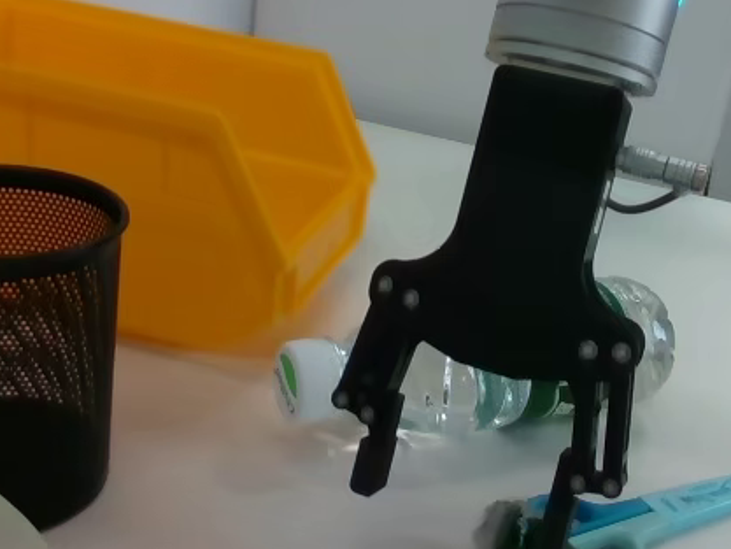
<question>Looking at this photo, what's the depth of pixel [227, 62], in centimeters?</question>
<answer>about 55.8 centimeters</answer>
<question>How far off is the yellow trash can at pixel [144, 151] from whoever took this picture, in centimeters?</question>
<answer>about 45.3 centimeters</answer>
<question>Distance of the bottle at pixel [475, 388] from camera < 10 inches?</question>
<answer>no</answer>
